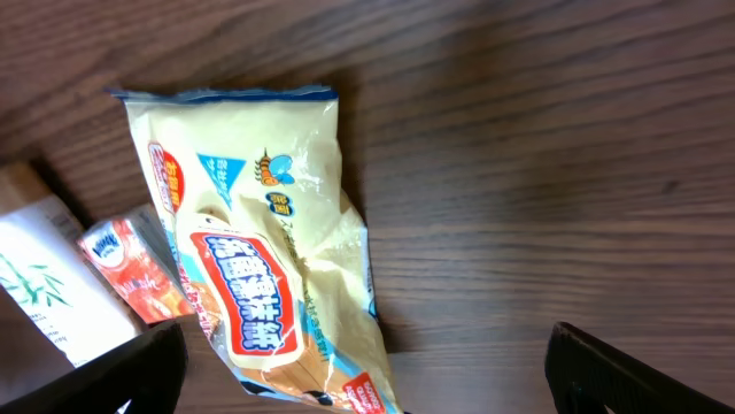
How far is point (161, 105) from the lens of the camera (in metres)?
0.173

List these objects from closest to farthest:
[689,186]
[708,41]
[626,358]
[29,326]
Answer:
[626,358]
[708,41]
[689,186]
[29,326]

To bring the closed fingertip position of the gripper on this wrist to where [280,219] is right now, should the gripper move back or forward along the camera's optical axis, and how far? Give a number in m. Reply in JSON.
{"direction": "forward", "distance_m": 0.086}

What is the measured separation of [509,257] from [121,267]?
23.2 centimetres

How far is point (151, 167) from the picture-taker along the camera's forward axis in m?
0.186

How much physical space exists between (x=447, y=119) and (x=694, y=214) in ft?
0.394

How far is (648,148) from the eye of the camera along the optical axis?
0.523 feet

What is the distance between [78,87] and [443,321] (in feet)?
0.833

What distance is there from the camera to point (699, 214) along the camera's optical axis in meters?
0.167

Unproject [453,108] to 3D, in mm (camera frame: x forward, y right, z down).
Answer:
(170, 41, -44)

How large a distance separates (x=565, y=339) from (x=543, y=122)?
109 mm

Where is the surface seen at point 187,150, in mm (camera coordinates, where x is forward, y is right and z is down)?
(169, -80, -25)

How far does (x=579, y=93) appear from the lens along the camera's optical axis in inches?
6.13

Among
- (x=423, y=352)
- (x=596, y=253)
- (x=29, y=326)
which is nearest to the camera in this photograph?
(x=596, y=253)

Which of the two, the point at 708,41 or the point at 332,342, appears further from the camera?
the point at 332,342

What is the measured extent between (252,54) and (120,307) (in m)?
0.198

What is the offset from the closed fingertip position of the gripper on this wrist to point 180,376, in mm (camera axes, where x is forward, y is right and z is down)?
(-3, -45, 8)

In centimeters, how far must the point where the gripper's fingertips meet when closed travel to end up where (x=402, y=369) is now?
18.4

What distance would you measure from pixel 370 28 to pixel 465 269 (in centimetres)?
13.4

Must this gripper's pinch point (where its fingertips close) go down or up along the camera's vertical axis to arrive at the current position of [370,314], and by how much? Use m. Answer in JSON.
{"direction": "down", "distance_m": 0.032}

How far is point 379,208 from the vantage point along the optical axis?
203mm

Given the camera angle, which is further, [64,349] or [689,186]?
[64,349]

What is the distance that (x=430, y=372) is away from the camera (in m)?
0.254

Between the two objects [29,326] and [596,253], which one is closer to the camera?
[596,253]

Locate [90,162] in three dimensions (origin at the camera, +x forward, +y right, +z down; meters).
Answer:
(0.234, -0.174, -0.027)

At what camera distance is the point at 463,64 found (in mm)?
160

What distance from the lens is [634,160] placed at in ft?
0.534
